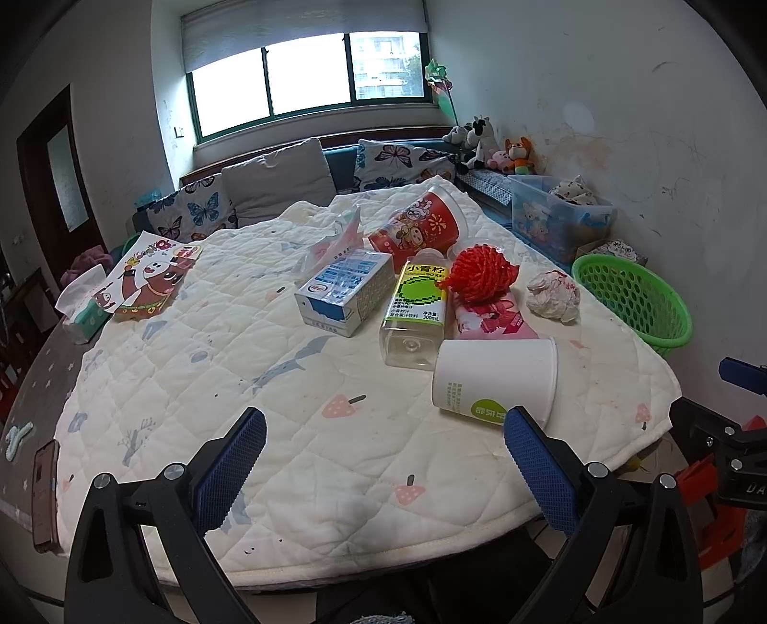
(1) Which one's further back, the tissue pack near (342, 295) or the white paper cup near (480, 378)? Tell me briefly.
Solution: Farther: the tissue pack
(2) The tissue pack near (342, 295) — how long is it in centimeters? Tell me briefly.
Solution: I'd guess 11.5 centimeters.
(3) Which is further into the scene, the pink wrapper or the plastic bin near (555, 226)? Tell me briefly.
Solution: The more distant is the plastic bin.
